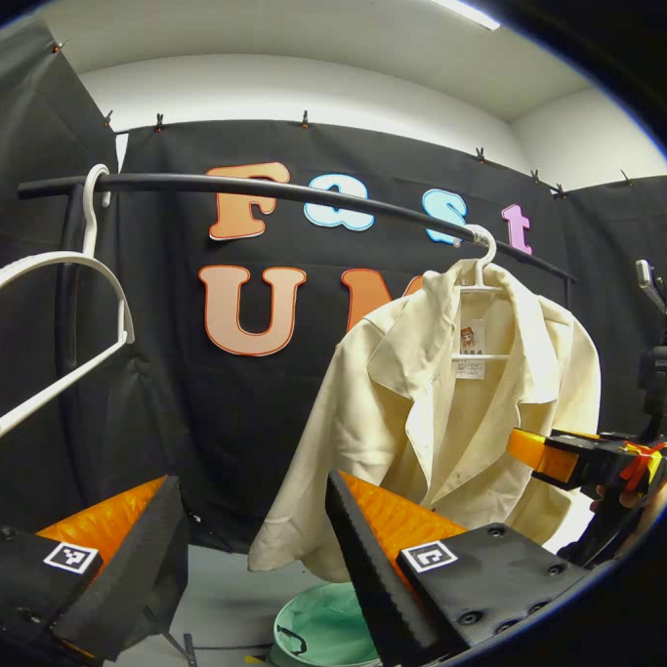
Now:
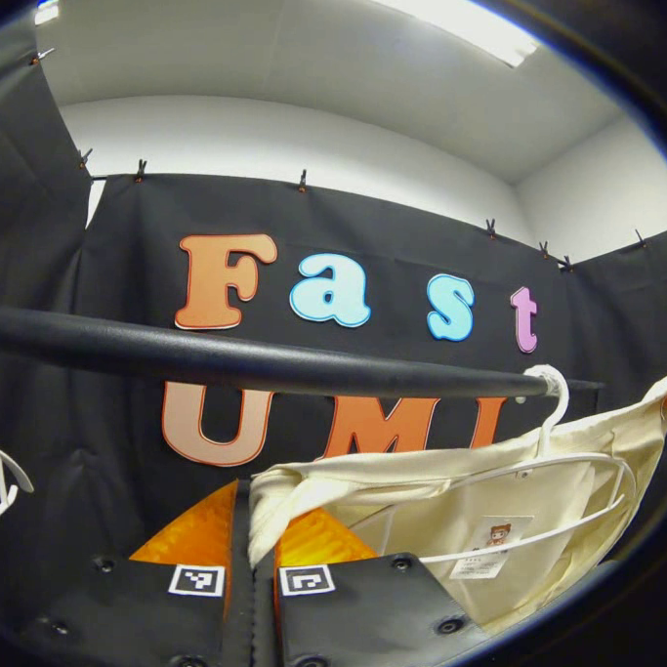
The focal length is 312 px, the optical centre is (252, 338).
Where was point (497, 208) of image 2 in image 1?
[493, 141]
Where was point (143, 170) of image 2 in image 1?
[161, 121]
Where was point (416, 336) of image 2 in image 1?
[415, 238]
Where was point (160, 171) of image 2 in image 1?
[176, 121]
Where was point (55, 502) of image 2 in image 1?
[115, 409]
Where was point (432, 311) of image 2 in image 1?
[428, 218]
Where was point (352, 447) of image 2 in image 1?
hidden
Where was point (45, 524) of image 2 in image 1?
[107, 428]
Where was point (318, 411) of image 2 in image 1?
[337, 300]
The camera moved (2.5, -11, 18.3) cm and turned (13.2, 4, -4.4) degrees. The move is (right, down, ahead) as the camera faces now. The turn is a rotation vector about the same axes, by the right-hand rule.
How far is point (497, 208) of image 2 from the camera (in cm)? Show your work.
In image 1: (493, 141)
Lens distortion: too large to triangulate
Estimated depth ≈ 150.4 cm
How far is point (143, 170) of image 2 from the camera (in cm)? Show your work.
In image 1: (161, 121)
Lens distortion: too large to triangulate
Estimated depth ≈ 97.2 cm
